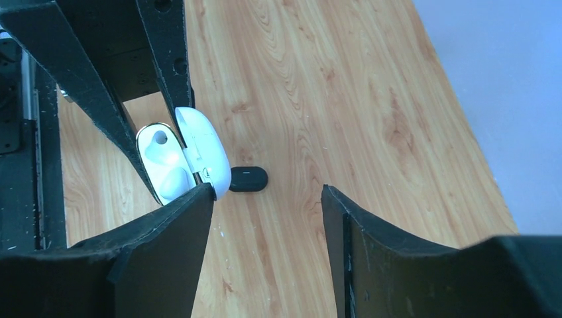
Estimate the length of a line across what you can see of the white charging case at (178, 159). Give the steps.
Actual size ≈ 4.2 cm
Edges: (147, 171), (221, 144)
Size in pixels = √((221 − 147)² + (171 − 144)²) = 79 px
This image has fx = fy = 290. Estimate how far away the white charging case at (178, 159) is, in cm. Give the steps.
Distance = focal length × actual size / size in pixels = 290 × 4.2 / 79 = 15.4 cm
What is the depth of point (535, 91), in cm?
42.4
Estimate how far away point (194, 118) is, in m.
0.147
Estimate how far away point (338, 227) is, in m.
0.110
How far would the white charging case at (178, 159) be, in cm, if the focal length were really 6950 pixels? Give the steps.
Distance = focal length × actual size / size in pixels = 6950 × 4.2 / 79 = 369.5 cm
